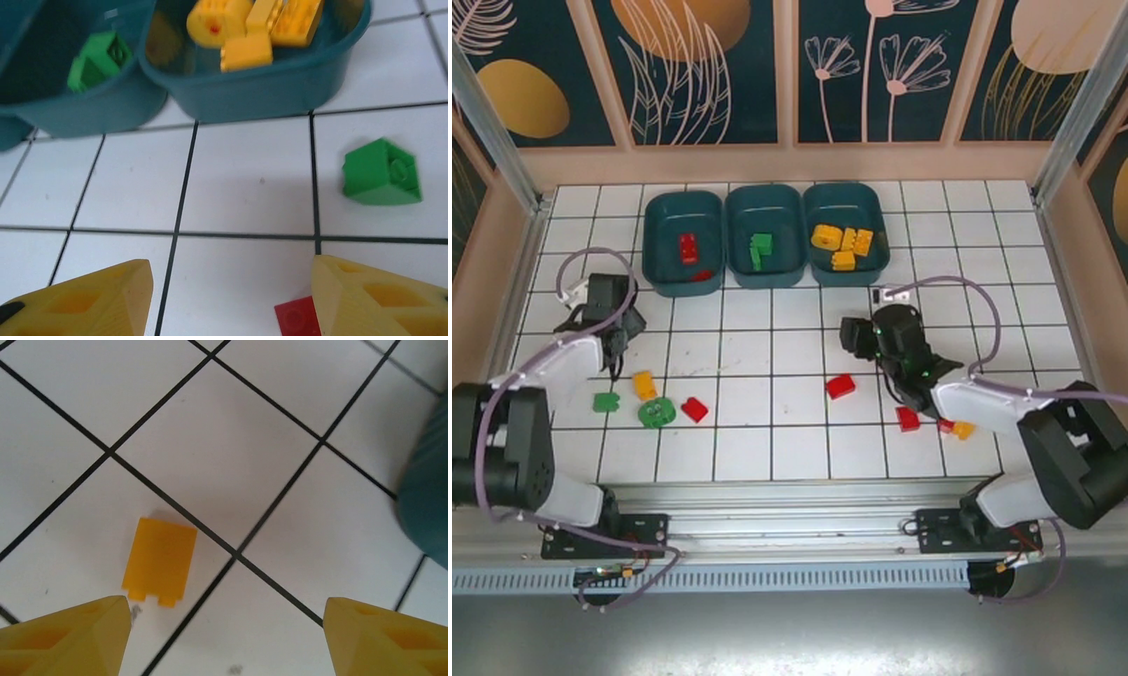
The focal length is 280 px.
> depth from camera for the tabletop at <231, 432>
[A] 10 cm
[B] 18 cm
B
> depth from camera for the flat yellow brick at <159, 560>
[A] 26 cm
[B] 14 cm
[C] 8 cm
B
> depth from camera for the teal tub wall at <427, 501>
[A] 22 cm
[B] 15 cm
B
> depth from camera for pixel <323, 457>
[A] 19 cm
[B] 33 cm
A
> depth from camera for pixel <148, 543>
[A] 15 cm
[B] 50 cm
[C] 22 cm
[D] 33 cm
A
